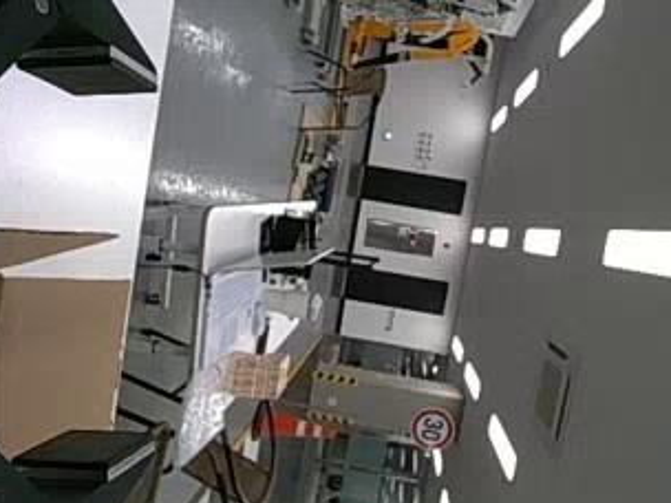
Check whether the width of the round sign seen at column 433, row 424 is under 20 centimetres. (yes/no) No
